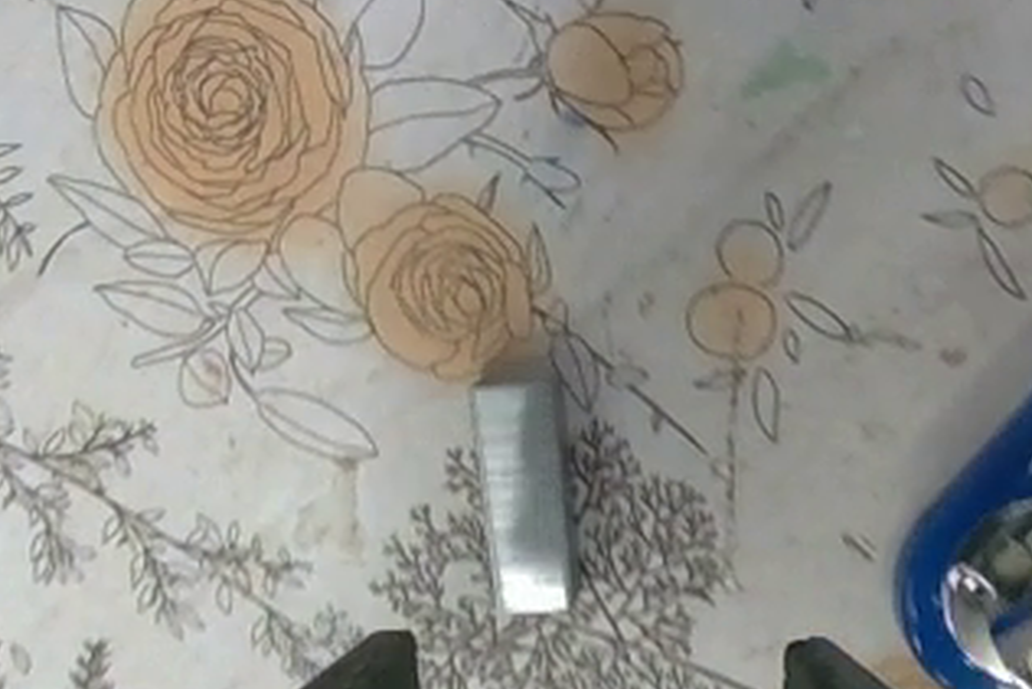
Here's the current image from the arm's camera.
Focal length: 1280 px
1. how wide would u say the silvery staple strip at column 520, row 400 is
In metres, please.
~0.012 metres
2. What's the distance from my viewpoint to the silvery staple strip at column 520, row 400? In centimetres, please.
~19.0 centimetres
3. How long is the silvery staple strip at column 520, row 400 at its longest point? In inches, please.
~1.5 inches
